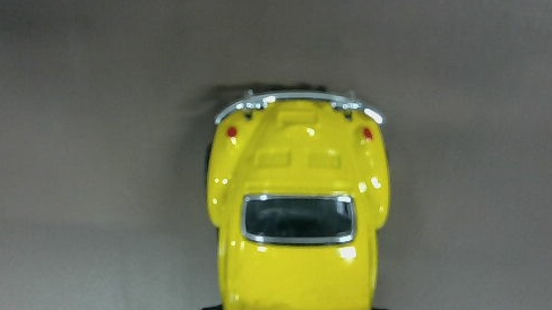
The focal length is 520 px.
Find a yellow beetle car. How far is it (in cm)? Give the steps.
Pixel: (294, 269)
Edge pixels: (217, 252), (378, 252)
Apparent size = 378 - 217 = 161 px
Physical size ≈ 4.0 cm
Distance from the camera = focal length · physical size / apparent size = 520 · 4.0 / 161 = 12.9 cm
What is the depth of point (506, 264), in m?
0.157
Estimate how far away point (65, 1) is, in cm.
13.2
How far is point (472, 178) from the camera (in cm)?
14.5
